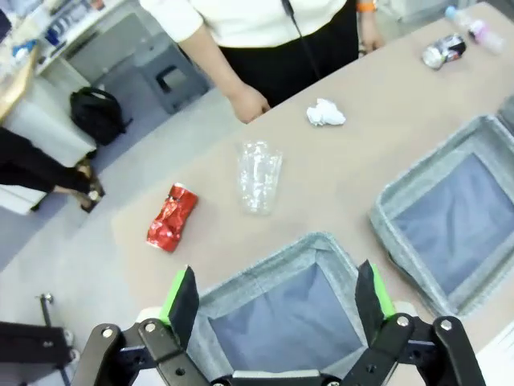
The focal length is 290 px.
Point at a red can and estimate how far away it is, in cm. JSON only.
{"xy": [170, 227], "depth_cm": 51.7}
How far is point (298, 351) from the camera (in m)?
0.41
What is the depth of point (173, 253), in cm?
53.7
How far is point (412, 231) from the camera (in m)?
0.42
